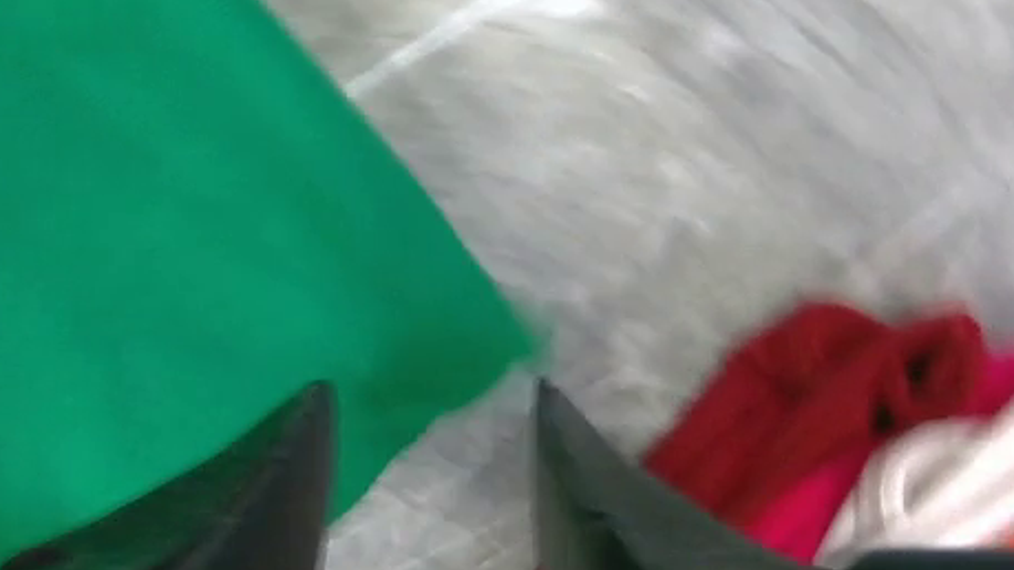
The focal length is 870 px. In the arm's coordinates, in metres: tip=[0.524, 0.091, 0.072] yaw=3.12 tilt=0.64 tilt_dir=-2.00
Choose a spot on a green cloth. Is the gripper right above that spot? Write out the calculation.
Green cloth: pixel (69, 217)
Spot straight below the gripper: (381, 321)
Offset right in the picture ≈ -0.060 m
Offset up in the picture ≈ 0.028 m
Picture right, in the arm's axes = (cos(yaw), sin(yaw)) = (cos(3.12), sin(3.12)) = (-1.000, 0.022)
Picture up, in the arm's axes = (-sin(yaw), cos(yaw)) = (-0.022, -1.000)
Move = offset right × picture right + offset up × picture up = -0.060 × (-1.000, 0.022) + 0.028 × (-0.022, -1.000) = (0.059, -0.029) m
New position = tip + move = (0.524, 0.091) + (0.059, -0.029) = (0.583, 0.062) m
Distance to move = √(0.059² + (-0.029)²) = 0.066 m
Lined up (within 0.02 m)? 0.066 ≥ 0.02, so no
